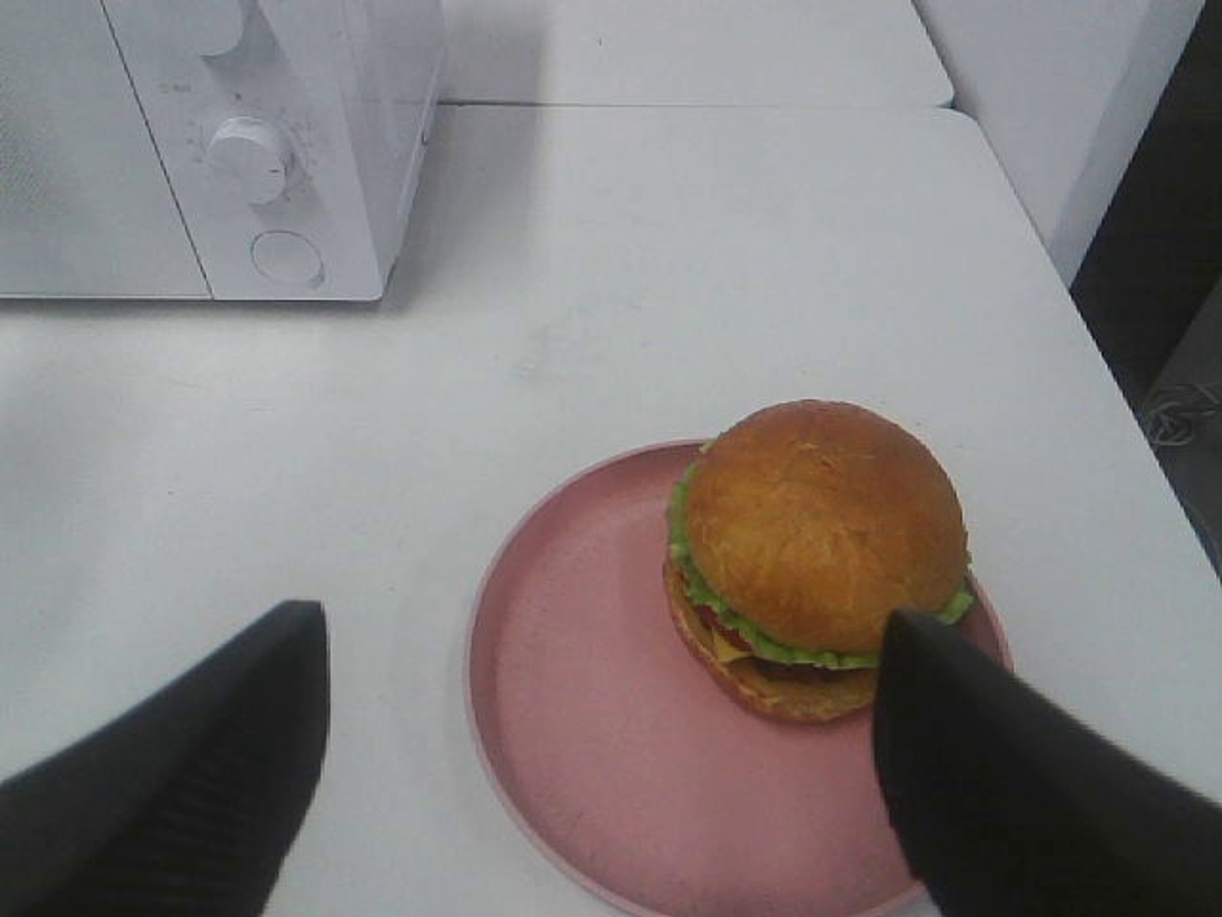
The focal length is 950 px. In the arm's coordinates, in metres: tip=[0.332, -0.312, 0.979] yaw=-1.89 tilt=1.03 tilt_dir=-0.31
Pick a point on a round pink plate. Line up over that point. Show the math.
Round pink plate: at (573, 725)
Where the gripper would land: below the picture
Gap right in the picture ≈ -0.013 m
Gap up in the picture ≈ 0.084 m
Picture right, in the arm's axes = (cos(yaw), sin(yaw)) = (cos(-1.89), sin(-1.89)) = (-0.314, -0.949)
Picture up, in the arm's axes = (-sin(yaw), cos(yaw)) = (0.949, -0.314)
Move = gap right * picture right + gap up * picture up = -0.013 * (-0.314, -0.949) + 0.084 * (0.949, -0.314) = (0.084, -0.014) m
Target = tip + move = (0.332, -0.312) + (0.084, -0.014) = (0.416, -0.326) m
Length of the move = sqrt(0.084^2 + (-0.014)^2) = 0.085 m
Lined up before moving (within 0.02 m)? 0.085 >= 0.02, so no
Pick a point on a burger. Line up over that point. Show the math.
Burger: at (823, 554)
Where the gripper would land: below the picture
Gap right in the picture ≈ 0.072 m
Gap up in the picture ≈ 0.110 m
Picture right, in the arm's axes = (cos(yaw), sin(yaw)) = (cos(-1.89), sin(-1.89)) = (-0.314, -0.949)
Picture up, in the arm's axes = (-sin(yaw), cos(yaw)) = (0.949, -0.314)
Move = gap right * picture right + gap up * picture up = 0.072 * (-0.314, -0.949) + 0.110 * (0.949, -0.314) = (0.082, -0.103) m
Target = tip + move = (0.332, -0.312) + (0.082, -0.103) = (0.414, -0.415) m
Length of the move = sqrt(0.082^2 + (-0.103)^2) = 0.132 m
Lined up before moving (within 0.02 m)? 0.132 >= 0.02, so no
